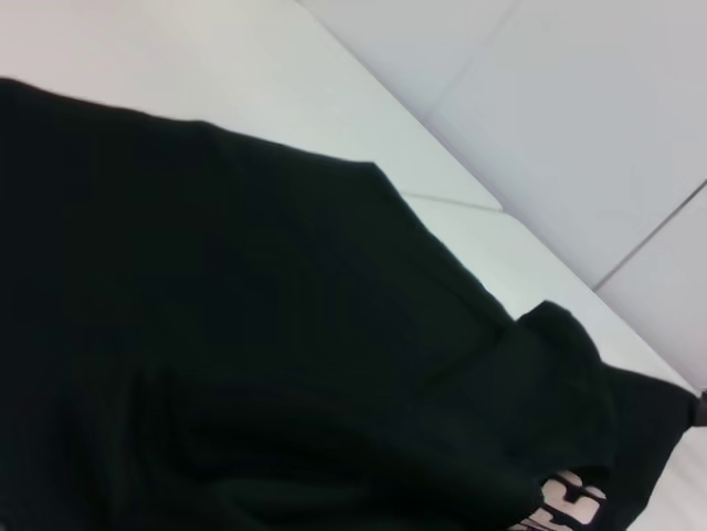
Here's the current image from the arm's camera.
Q: What's the camera depth reading for the shirt near 243,354 (millimeters)? Format: JSON
A: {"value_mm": 357}
Q: Relative to the camera, is the spot at pixel 209,164 nearer than the spot at pixel 256,124? Format: JSON
A: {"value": true}
Q: Depth difference? the spot at pixel 689,136 vs. the spot at pixel 498,506. (in millimeters) Format: JSON
A: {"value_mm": 526}
